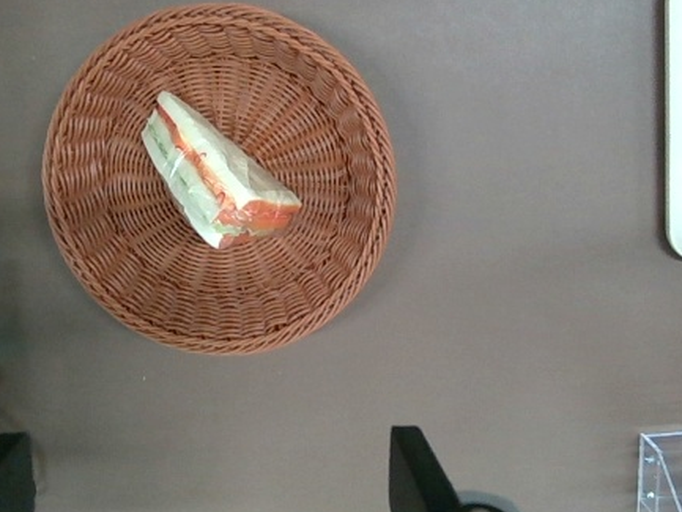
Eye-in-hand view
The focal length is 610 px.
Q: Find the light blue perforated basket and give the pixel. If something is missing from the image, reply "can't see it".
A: can't see it
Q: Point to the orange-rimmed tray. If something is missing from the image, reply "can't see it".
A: can't see it
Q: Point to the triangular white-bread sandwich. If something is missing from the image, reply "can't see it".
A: (216, 174)
